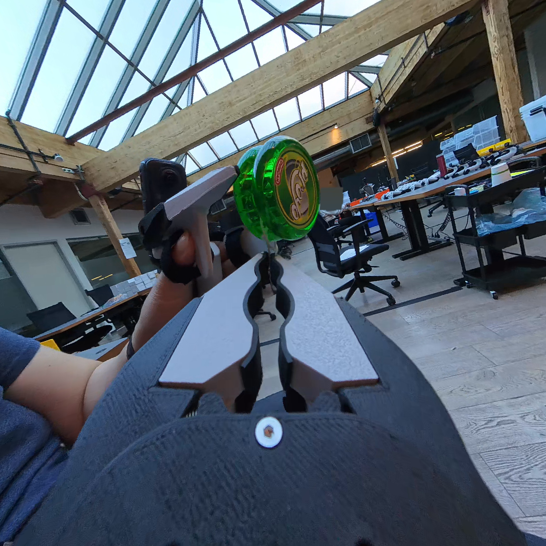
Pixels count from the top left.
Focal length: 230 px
depth at the point at column 394, row 18 ... 3.4 m
the point at column 453, row 20 depth value ... 3.7 m
the point at column 529, row 337 distance from the point at column 34, row 236 ... 7.0 m
